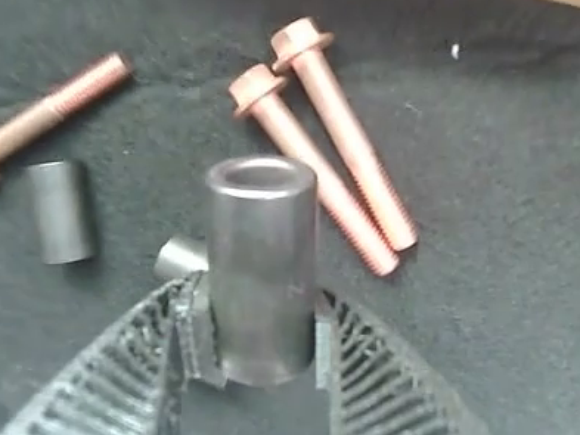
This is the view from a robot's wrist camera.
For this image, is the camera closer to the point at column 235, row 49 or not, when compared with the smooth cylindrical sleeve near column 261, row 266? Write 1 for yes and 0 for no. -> 0
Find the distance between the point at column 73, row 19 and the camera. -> Approx. 23.5 centimeters
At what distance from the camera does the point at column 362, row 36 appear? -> Approx. 21.2 centimeters
